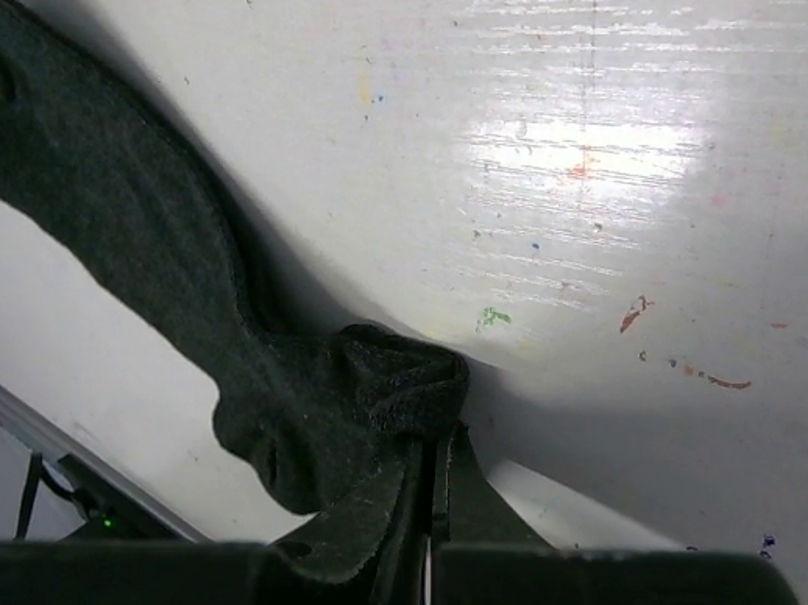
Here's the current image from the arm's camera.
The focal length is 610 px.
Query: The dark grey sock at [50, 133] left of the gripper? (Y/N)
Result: Y
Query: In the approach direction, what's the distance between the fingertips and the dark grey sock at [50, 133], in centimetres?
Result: That'd be 9.6 cm.
